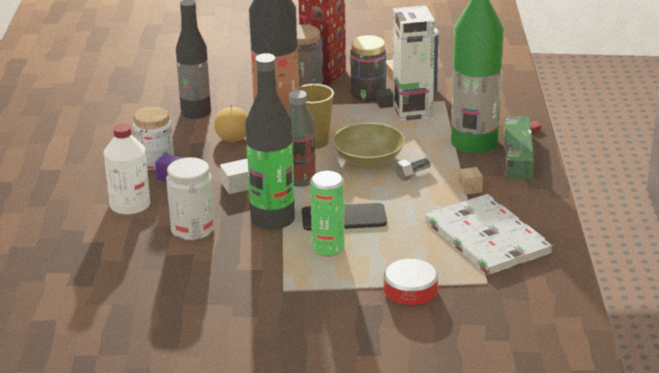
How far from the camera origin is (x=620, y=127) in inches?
173.04

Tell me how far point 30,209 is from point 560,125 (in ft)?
7.933

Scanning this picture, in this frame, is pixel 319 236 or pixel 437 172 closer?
pixel 319 236

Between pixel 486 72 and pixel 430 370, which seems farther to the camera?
pixel 486 72

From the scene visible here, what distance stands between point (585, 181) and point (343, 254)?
202.8 cm

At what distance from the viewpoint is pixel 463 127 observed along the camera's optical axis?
8.153ft

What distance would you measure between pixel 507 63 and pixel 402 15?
380mm

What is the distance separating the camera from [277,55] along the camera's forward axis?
2.514 m

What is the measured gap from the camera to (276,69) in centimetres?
252.8

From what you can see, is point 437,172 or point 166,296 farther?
point 437,172

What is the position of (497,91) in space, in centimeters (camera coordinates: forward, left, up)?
(245.9, -30.4, 17.2)

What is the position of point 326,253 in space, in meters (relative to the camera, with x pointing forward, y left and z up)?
(2.212, 0.004, -0.109)

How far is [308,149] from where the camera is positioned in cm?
237.9

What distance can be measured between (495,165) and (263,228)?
46.2 cm

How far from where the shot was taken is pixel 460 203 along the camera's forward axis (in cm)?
232.4

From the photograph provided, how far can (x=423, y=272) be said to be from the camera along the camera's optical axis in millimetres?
2113

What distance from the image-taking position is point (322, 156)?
250.4 cm
